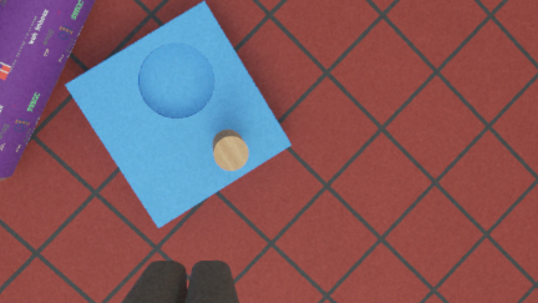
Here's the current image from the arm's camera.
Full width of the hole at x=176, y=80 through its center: 0.049 m
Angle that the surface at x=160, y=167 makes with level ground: 0 deg
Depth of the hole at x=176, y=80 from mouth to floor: 0.008 m
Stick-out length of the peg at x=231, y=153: 0.039 m
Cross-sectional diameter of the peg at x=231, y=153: 0.021 m
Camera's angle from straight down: 11 deg
